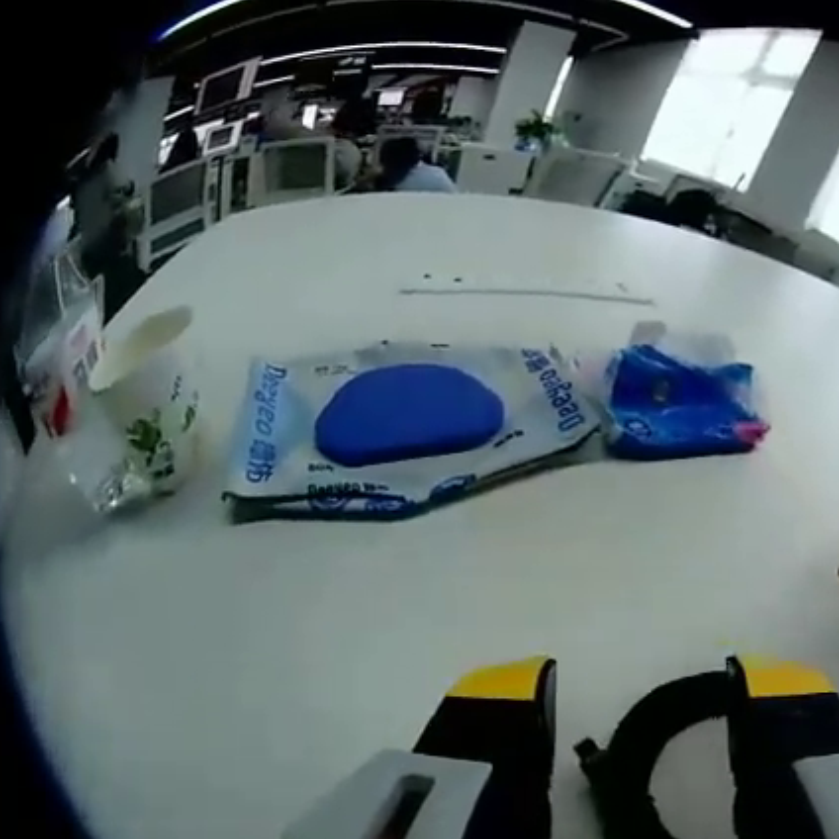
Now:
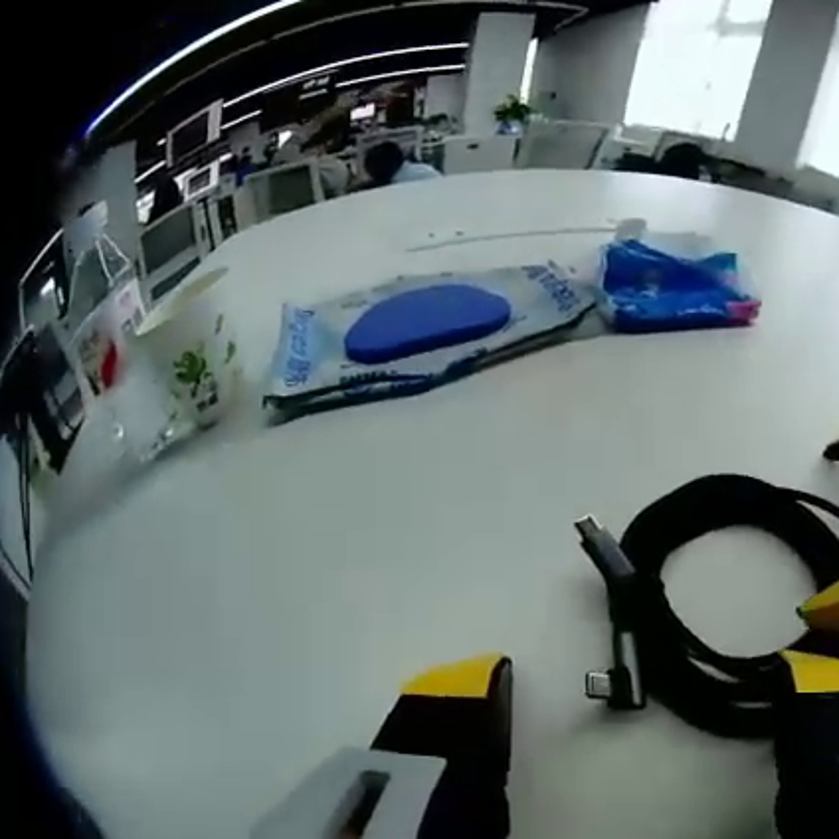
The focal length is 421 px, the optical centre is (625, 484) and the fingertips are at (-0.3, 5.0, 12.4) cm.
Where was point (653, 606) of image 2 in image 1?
[642, 813]
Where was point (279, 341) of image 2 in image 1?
[244, 409]
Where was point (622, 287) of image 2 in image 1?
[629, 401]
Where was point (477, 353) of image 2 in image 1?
[465, 479]
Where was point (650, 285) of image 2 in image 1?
[658, 398]
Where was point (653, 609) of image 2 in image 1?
[642, 816]
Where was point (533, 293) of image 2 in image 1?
[530, 390]
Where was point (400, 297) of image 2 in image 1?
[384, 373]
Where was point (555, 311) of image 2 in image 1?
[555, 429]
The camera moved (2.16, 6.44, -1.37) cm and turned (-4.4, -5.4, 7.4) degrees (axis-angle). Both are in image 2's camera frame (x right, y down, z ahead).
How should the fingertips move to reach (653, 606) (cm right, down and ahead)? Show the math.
Match in image 1: (642, 813)
Lens distortion: too large to triangulate
Depth ≈ 13.2 cm
Right of the camera ≈ 0.9 cm
Down from the camera ≈ 4.0 cm
From the fingertips = (right, down, depth) - fingertips = (0.9, 4.0, 13.2) - (-0.3, 5.0, 12.4) = (1.2, -1.0, 0.8) cm
Is that point where the fingertips would close? maybe
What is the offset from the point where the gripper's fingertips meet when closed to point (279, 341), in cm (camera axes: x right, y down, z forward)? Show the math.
Match in image 1: (244, 409)
Lens distortion: too large to triangulate
Depth ≈ 18.3 cm
Right of the camera ≈ -21.5 cm
Down from the camera ≈ -8.9 cm
From the fingertips = (right, down, depth) - fingertips = (-21.5, -8.9, 18.3) - (-0.3, 5.0, 12.4) = (-21.2, -13.9, 5.9) cm
Is that point where the fingertips would close? no
